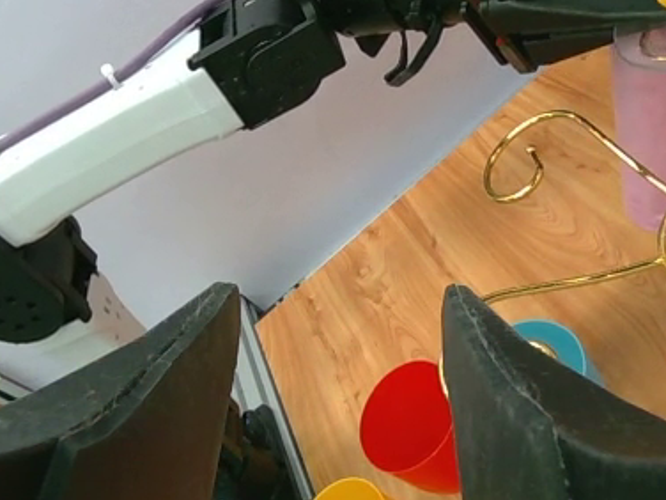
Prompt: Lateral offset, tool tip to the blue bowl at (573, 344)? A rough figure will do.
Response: right 0.14 m

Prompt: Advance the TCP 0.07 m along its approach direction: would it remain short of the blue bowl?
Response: yes

